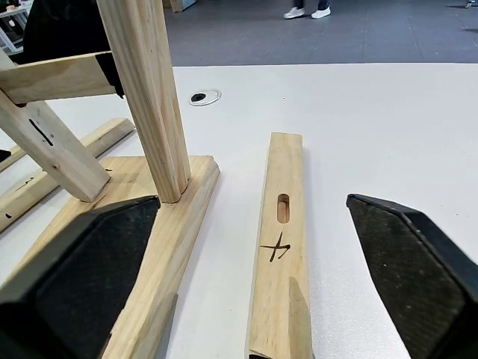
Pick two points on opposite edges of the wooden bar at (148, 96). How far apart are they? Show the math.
True size ≈ 3.5 cm
Edge pixels: (128, 103), (175, 89)
Size in pixels = √((175 - 128)² + (103 - 89)²) = 49 px
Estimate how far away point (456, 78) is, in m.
0.316
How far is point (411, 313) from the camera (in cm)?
6.4
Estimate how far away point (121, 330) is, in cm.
14.6
